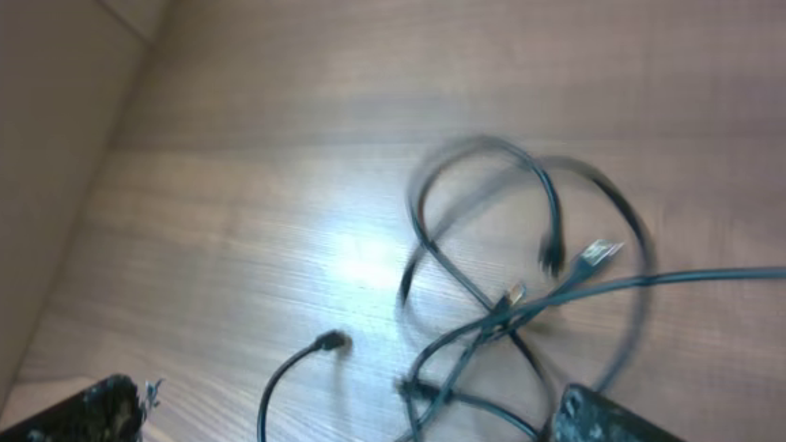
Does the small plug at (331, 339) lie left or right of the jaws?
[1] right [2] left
2
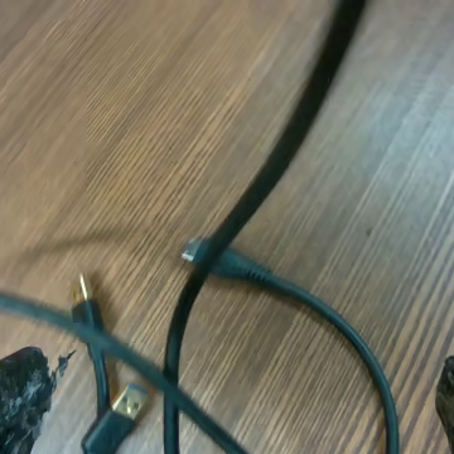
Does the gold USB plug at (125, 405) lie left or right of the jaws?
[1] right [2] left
2
